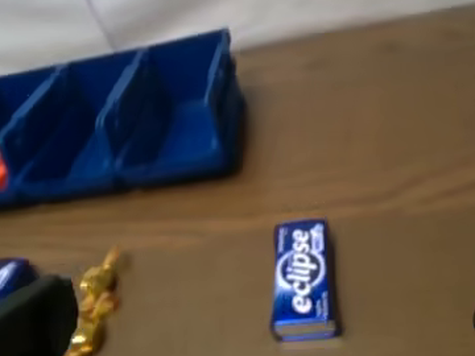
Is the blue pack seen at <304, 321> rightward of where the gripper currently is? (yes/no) Yes
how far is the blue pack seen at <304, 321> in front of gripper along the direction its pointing 9.7 centimeters
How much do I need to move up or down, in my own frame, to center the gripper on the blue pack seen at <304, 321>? Down: 12.9 centimeters
